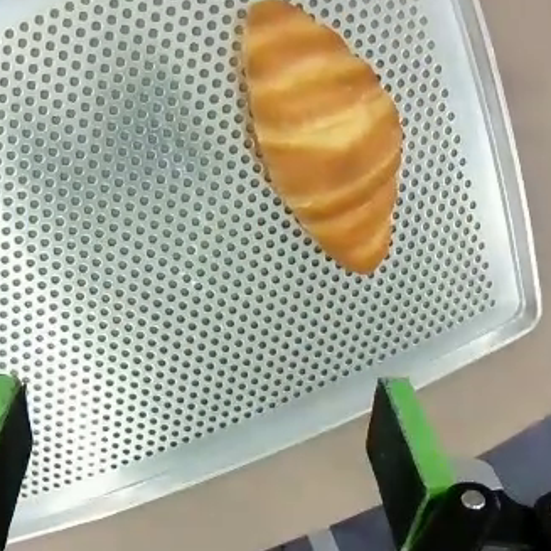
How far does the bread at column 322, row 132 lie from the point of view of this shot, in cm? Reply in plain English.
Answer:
Seen from the camera, the bread at column 322, row 132 lies at a depth of 26.7 centimetres.
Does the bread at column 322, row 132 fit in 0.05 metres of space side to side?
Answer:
No
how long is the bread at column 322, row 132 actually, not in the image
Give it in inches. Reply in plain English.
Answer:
Taking its longest dimension, the bread at column 322, row 132 measures about 5.4 inches.
